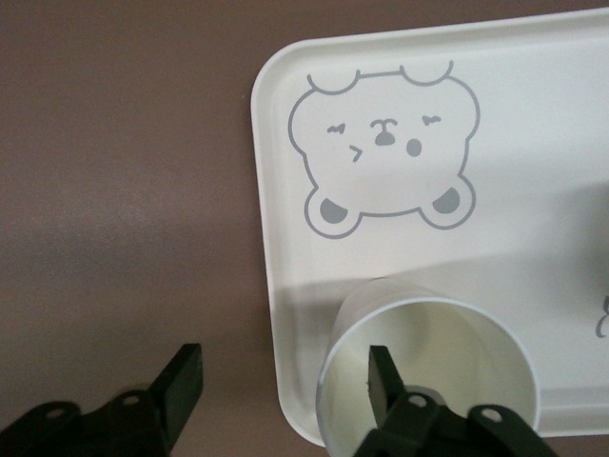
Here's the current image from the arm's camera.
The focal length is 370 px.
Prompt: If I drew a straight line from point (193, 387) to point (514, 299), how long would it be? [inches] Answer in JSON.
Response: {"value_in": 6.8}

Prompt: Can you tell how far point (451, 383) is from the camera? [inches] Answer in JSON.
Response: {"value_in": 7.1}

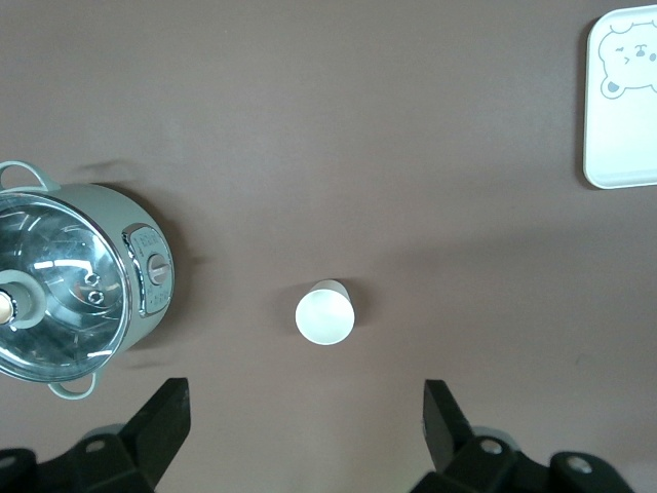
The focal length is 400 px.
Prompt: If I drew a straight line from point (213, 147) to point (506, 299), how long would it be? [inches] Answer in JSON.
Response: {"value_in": 18.9}

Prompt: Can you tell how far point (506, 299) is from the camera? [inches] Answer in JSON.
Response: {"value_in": 23.0}

